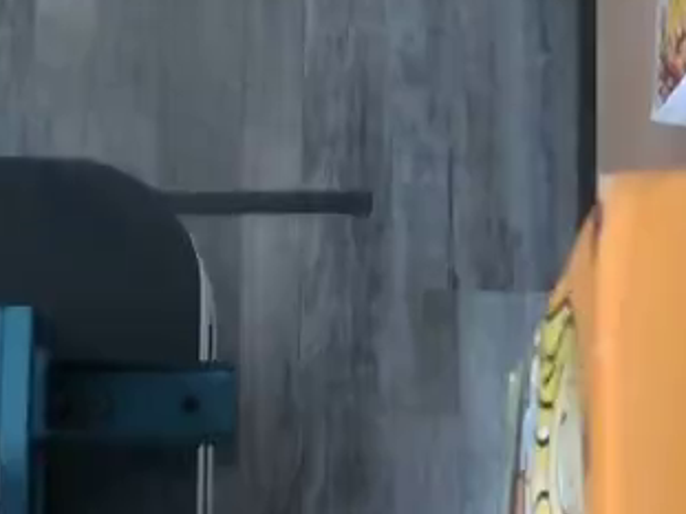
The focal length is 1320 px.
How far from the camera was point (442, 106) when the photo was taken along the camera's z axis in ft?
3.630

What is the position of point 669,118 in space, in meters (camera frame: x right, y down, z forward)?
(0.248, -0.106, 1.008)

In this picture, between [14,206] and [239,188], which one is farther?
[239,188]

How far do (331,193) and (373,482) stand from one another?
0.776ft

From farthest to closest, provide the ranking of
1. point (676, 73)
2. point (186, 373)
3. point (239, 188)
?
point (239, 188), point (676, 73), point (186, 373)

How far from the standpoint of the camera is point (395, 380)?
41.22 inches

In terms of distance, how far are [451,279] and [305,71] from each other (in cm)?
20.9

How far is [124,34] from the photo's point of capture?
44.20 inches

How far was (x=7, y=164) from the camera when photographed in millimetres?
738

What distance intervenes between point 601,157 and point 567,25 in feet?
0.535

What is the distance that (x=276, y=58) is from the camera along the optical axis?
111.7 cm

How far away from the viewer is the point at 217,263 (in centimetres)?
107.2

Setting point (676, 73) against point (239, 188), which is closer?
point (676, 73)

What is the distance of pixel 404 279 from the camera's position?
106.8 centimetres

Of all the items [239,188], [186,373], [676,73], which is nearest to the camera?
[186,373]

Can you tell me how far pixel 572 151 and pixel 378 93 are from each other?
166 millimetres

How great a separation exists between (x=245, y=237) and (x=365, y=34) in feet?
0.649

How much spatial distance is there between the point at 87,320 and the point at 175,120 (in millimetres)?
414

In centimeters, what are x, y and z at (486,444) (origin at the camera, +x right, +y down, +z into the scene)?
(11.2, 14.7, 103.3)

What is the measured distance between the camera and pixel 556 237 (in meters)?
1.078

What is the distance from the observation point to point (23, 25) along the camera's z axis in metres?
1.125

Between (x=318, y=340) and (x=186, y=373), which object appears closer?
(x=186, y=373)

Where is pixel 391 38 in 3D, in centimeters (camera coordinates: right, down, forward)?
(4.1, -17.9, 112.2)
